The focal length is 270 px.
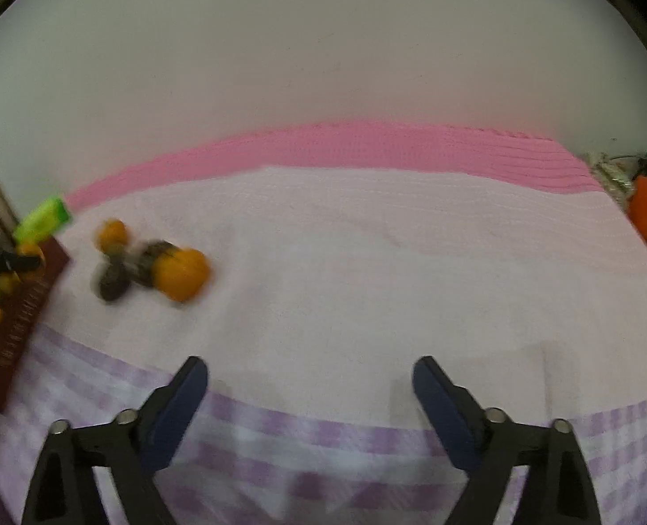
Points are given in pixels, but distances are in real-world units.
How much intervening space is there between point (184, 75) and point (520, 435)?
0.61m

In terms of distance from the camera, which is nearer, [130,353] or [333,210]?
[130,353]

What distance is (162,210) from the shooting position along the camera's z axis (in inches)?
12.26

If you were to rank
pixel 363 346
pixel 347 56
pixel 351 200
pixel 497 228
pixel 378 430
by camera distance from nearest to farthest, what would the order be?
pixel 378 430 → pixel 363 346 → pixel 497 228 → pixel 351 200 → pixel 347 56

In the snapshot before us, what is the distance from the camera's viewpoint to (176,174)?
0.40m

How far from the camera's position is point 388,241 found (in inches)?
8.42

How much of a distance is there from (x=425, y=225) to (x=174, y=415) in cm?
22.3

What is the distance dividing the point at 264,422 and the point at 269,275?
108mm

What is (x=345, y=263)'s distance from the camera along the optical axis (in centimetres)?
20.2

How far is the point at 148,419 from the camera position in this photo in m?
0.06

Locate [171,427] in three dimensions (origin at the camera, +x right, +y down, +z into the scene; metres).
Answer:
(-0.046, 0.050, 0.063)

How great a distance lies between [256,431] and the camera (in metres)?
0.12

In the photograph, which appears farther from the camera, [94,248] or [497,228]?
[94,248]

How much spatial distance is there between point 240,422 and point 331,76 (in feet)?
1.55

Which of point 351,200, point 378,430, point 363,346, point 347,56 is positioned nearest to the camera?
point 378,430

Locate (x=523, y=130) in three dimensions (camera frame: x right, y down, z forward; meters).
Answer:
(0.363, -0.247, 0.354)

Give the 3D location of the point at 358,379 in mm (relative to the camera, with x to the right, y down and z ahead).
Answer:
(19, 63, 137)

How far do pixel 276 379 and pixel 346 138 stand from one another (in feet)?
1.22

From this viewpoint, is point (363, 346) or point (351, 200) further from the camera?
point (351, 200)

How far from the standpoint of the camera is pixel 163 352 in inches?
6.27

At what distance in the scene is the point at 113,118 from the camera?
43.0 centimetres

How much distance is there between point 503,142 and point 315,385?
0.44m

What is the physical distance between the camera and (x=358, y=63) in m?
0.35
